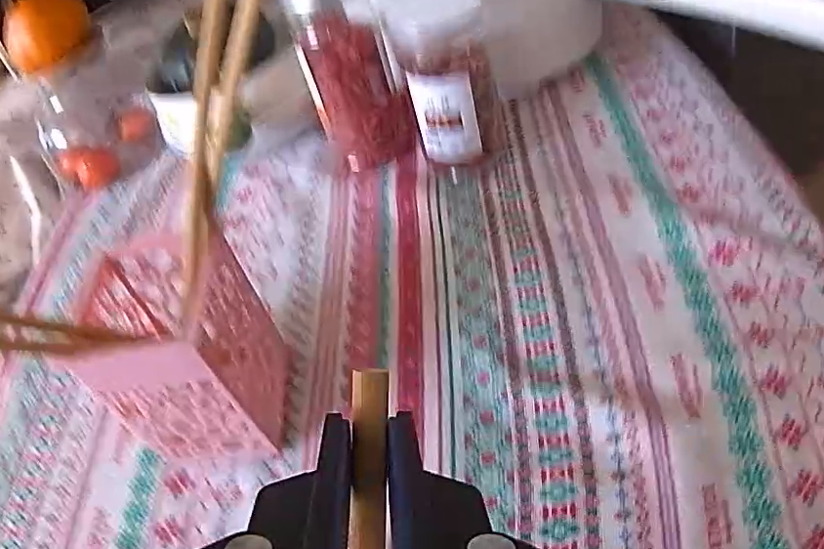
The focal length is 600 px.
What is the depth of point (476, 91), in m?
0.35
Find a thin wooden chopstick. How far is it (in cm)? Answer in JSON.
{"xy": [371, 384], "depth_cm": 13.1}
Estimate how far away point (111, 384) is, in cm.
25.2
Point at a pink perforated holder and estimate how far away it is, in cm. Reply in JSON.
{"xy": [197, 393], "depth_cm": 25.4}
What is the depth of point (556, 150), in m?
0.39
